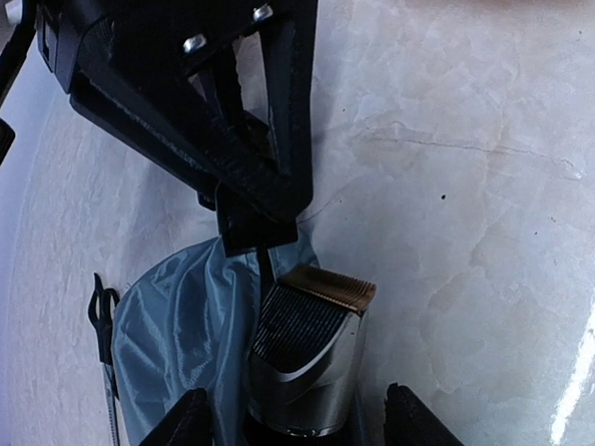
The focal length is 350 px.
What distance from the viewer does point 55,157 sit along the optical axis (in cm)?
39.0

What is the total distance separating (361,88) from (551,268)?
0.116 meters

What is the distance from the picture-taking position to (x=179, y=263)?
154mm

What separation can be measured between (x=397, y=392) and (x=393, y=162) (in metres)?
0.095

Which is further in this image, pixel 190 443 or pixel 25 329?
pixel 25 329

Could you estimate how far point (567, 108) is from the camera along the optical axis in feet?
0.353

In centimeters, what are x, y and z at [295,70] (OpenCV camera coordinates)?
(0.0, -4.0, 8.8)

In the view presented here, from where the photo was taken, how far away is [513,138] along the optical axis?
0.119 meters

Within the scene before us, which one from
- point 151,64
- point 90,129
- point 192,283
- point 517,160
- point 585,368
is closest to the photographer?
point 151,64

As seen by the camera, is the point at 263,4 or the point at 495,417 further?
the point at 495,417

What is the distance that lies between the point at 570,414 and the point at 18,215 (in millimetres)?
714

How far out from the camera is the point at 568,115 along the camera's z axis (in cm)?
10.7

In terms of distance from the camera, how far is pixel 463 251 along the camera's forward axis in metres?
0.124

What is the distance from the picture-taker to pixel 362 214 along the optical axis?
150 mm

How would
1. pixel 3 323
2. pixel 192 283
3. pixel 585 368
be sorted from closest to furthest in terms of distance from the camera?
1. pixel 585 368
2. pixel 192 283
3. pixel 3 323

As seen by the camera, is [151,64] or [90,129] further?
[90,129]

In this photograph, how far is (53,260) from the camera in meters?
0.336

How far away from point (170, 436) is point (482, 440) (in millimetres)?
111

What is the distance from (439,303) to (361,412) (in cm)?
5.6

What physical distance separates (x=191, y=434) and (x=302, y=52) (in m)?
0.101

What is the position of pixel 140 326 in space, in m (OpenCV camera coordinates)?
(-0.072, 0.047, 0.147)

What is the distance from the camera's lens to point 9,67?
6.4 centimetres

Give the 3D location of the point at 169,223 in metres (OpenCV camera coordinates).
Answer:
(-0.083, 0.000, 0.219)
